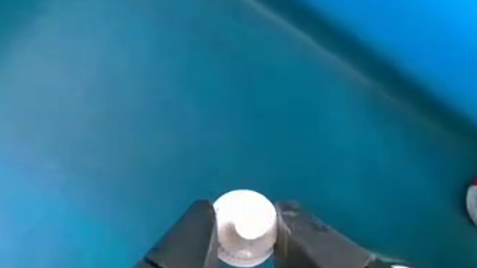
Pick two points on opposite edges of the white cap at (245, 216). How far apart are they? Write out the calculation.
Actual span ≈ 1.8 cm
Opposite edges: (243, 189), (250, 267)
Apparent span = sqrt((250 - 243)^2 + (267 - 189)^2) = 78 px
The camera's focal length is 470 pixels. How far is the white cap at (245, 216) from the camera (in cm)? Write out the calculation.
Distance from the camera = focal length * actual span / apparent span = 470 * 1.8 / 78 = 10.8 cm
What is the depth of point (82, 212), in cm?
14.3
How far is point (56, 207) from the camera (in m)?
0.143
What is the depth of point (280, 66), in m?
0.146
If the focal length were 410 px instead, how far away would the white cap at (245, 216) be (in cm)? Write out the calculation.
Distance from the camera = focal length * actual span / apparent span = 410 * 1.8 / 78 = 9.5 cm
